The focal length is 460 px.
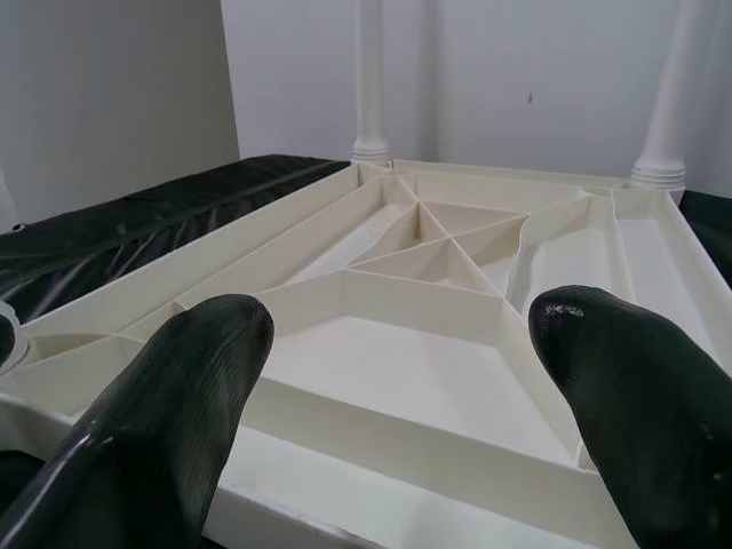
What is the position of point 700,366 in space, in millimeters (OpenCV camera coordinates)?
(48, 14, 65)

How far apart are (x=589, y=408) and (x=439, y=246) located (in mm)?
231

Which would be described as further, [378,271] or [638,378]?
[378,271]

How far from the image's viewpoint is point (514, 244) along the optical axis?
0.349m

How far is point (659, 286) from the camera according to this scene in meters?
0.291

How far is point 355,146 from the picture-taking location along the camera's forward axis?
1.899 ft

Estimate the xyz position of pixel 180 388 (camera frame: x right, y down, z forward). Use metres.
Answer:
(-0.026, 0.017, 0.065)

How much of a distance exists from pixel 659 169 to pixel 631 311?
0.462m

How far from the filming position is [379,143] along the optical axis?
0.569m

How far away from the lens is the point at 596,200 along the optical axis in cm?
41.5

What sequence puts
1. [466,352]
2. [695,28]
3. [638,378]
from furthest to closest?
[695,28] > [466,352] > [638,378]

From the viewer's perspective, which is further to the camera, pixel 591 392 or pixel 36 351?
pixel 36 351

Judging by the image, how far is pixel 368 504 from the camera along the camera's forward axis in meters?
0.164

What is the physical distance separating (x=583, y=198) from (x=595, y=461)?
1.224ft

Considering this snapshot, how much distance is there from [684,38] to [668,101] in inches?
2.10

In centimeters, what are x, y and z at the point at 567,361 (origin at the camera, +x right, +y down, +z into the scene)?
(3.9, 1.8, 8.9)

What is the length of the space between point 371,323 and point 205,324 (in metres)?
0.198

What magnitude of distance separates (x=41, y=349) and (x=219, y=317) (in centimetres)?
17.8

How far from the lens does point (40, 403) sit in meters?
0.191

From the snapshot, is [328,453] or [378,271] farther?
[378,271]

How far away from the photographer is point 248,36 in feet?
2.630

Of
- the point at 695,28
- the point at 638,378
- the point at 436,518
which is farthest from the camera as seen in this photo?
the point at 695,28

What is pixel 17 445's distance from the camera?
0.603 feet
